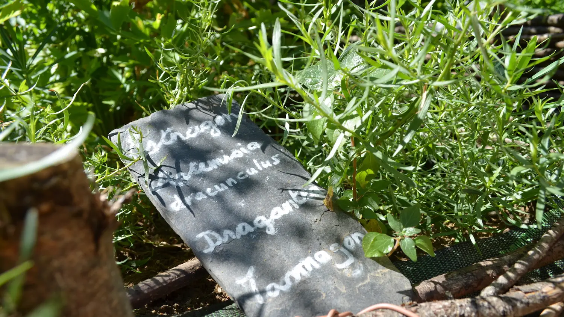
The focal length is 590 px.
Question: Tell me the distance from the viewpoint to the broad green leaf seen at (317, 76). (Unit: inches)
Answer: 21.3 inches.

Question: Camera distance of the plant stem seen at (354, 171)? (Unit: inches)
Answer: 22.3 inches.

Question: What distance is point (314, 232) from the camera at? (Unit: inches)
Answer: 22.1 inches.

